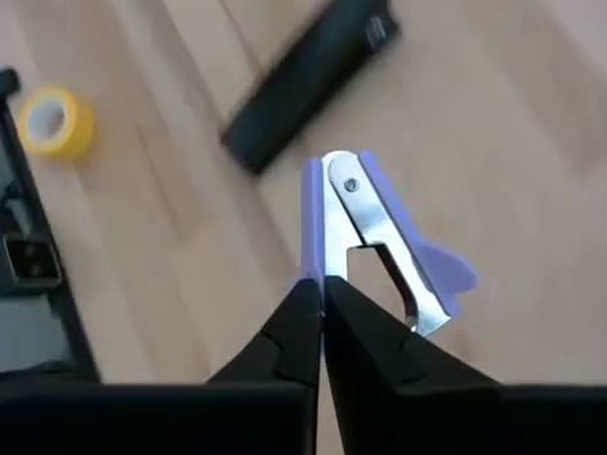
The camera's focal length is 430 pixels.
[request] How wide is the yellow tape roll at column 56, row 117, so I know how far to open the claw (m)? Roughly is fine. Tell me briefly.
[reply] Edge to edge, the yellow tape roll at column 56, row 117 spans 0.07m.
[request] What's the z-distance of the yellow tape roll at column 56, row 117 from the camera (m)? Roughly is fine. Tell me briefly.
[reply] Along the camera's viewing axis, the yellow tape roll at column 56, row 117 is 0.37m out.
